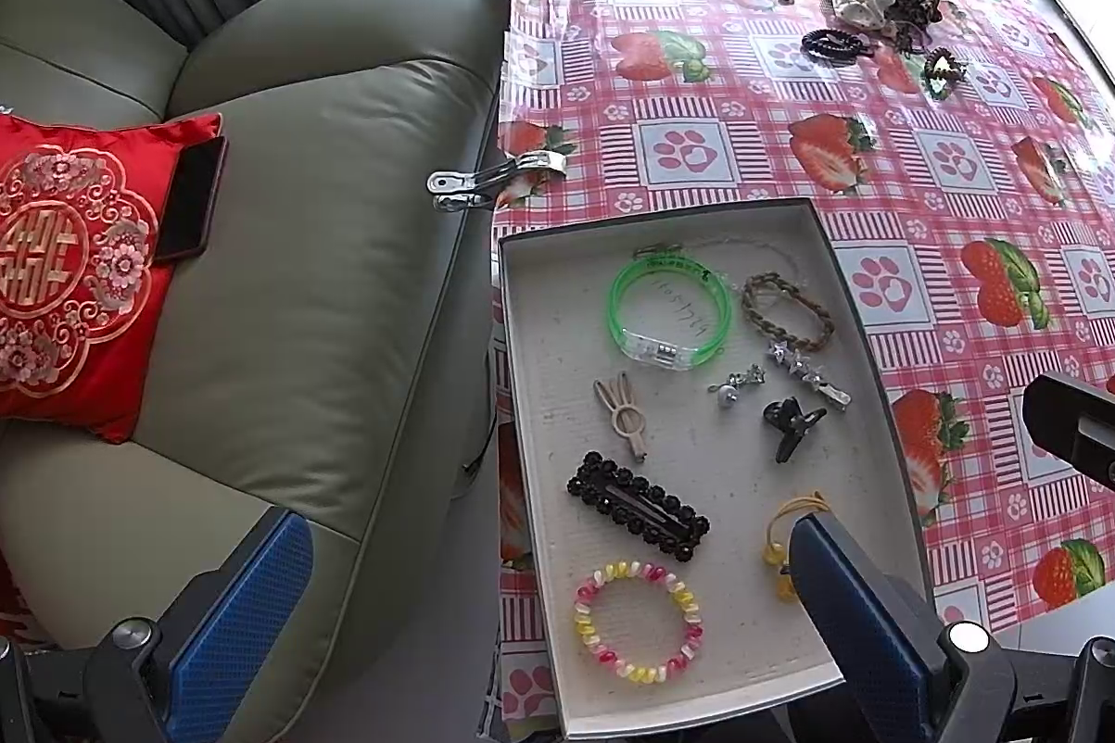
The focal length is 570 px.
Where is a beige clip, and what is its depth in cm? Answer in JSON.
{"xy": [623, 416], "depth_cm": 32.4}
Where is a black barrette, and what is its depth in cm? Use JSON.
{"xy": [637, 506], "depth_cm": 29.9}
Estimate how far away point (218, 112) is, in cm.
63.3
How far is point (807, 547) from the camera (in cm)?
10.2
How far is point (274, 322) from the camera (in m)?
0.488
